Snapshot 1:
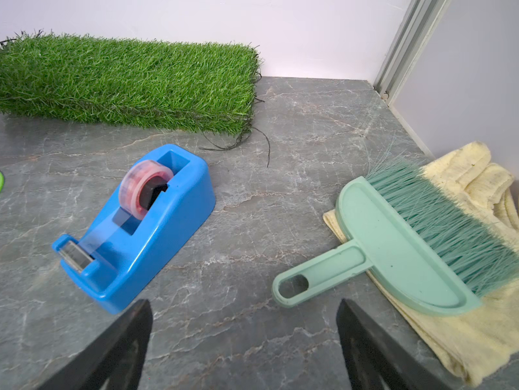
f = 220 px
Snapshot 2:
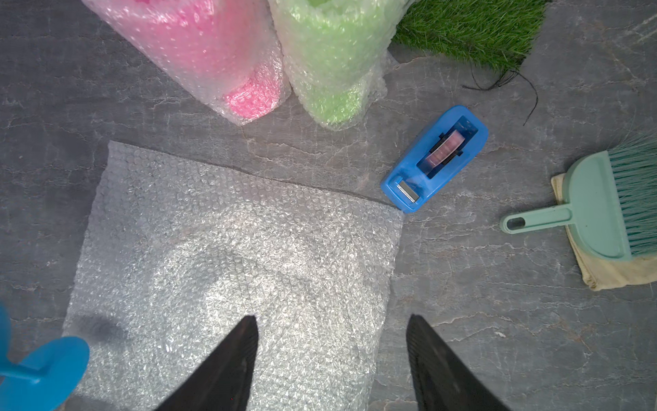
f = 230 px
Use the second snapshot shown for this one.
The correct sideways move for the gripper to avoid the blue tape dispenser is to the left.
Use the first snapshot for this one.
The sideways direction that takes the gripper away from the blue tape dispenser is right.
